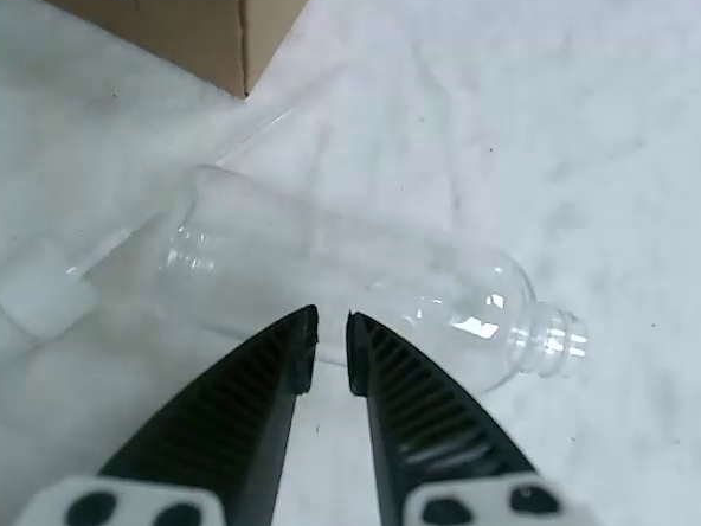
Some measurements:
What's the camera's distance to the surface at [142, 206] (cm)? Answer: 17 cm
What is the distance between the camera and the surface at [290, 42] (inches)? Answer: 8 in
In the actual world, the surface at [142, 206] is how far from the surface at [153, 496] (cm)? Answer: 11 cm
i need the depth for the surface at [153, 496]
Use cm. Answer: 8 cm
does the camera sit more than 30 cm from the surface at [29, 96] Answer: nope
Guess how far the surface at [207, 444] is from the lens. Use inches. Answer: 4 in
